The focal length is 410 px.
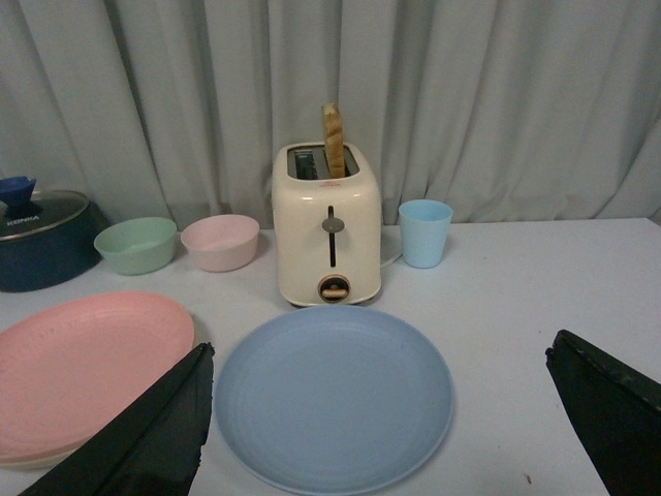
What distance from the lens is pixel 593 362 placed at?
81mm

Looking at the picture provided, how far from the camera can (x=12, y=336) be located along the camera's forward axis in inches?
18.42

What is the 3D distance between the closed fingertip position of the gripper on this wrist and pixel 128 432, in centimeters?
5.3

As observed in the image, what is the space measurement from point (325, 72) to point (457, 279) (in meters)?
0.348

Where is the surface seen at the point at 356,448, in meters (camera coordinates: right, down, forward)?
(0.023, 0.170, 0.356)

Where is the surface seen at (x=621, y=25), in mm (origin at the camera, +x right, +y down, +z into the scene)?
(396, -310, 556)

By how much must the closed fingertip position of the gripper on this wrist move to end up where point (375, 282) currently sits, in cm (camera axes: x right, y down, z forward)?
(4.9, 1.5, 42.3)

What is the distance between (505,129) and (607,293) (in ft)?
0.930

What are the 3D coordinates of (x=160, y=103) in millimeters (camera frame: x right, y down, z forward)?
(-249, -218, 598)

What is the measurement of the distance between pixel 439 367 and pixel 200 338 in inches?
10.93

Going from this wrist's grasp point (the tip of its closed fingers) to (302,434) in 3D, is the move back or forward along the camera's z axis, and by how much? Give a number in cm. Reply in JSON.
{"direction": "forward", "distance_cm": 27.0}

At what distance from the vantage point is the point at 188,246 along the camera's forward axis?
60.2 centimetres

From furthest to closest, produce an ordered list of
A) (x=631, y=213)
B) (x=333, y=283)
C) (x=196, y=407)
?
(x=631, y=213) → (x=333, y=283) → (x=196, y=407)

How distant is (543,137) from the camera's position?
0.644 meters

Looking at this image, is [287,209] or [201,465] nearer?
[201,465]

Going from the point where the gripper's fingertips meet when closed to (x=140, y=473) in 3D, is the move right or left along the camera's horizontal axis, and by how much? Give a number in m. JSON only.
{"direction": "left", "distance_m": 0.042}

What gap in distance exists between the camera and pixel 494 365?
446 millimetres

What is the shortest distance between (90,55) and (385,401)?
22.70 inches

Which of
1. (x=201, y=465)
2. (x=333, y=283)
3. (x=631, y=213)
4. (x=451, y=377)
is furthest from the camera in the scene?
(x=631, y=213)

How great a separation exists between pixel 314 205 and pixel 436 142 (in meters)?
0.289

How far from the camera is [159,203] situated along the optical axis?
0.684m

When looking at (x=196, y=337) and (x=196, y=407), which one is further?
(x=196, y=337)

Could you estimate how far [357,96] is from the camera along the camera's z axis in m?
0.584

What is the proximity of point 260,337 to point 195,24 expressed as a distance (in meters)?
0.422

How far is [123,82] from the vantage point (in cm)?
57.7

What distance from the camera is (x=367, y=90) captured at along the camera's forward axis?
0.579m

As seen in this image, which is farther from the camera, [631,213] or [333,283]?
[631,213]
